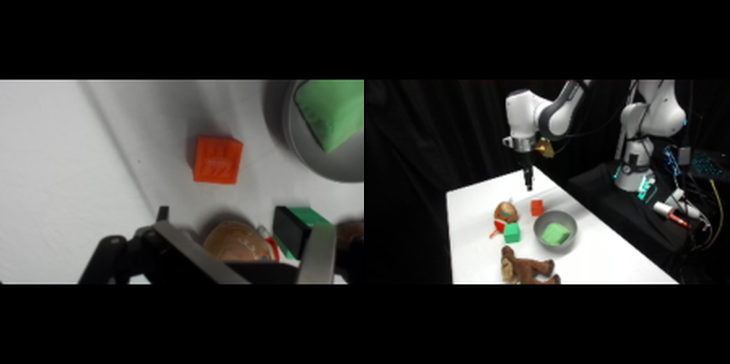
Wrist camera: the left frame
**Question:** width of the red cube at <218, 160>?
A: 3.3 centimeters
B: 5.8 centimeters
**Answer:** B

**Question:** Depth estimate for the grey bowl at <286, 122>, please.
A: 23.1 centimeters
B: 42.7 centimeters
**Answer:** A

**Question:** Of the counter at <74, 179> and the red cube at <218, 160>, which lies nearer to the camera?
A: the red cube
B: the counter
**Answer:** A

